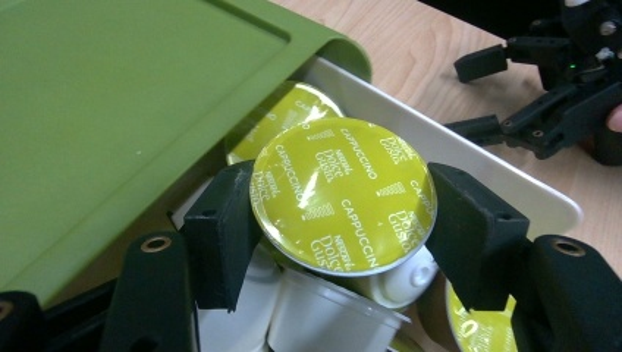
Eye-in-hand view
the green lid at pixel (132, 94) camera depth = 10 cm
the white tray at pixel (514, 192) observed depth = 11 cm
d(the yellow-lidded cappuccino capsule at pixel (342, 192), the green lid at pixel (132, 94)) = 7 cm
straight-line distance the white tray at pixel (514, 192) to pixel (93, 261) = 13 cm
